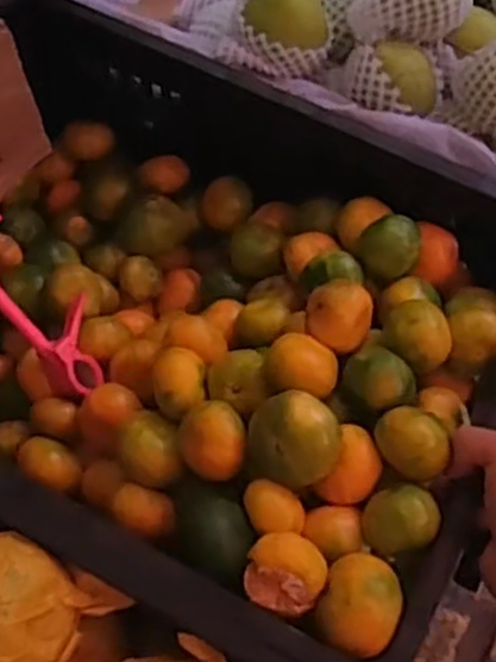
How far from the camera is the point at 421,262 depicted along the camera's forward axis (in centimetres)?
63.4

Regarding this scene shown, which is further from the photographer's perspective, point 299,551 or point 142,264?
point 142,264

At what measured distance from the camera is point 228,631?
507 mm

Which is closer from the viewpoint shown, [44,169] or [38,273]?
[38,273]

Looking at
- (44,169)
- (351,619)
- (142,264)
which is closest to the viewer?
(351,619)

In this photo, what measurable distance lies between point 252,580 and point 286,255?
0.875 ft

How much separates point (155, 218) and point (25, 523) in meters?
0.300

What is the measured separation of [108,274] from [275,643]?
353 mm

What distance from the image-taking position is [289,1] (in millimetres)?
629

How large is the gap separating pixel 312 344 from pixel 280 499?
0.336 ft

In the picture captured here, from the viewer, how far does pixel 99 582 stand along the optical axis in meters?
0.524

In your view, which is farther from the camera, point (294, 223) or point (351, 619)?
point (294, 223)

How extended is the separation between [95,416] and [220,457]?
0.118 m

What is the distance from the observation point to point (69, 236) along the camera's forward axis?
0.753m

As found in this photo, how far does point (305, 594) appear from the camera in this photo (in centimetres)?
49.7

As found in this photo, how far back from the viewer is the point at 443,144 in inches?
25.11

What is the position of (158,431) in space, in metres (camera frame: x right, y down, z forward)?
(-0.062, 0.069, 0.573)

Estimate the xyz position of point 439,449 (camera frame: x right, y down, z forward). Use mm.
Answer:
(122, 75, 529)

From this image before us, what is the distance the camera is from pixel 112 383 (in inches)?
24.89

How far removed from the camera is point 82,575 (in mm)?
526

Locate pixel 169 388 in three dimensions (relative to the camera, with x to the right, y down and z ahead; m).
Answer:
(-0.055, 0.040, 0.576)

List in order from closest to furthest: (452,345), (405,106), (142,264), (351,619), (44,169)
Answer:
(351,619) < (452,345) < (405,106) < (142,264) < (44,169)

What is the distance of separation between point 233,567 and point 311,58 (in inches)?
15.58
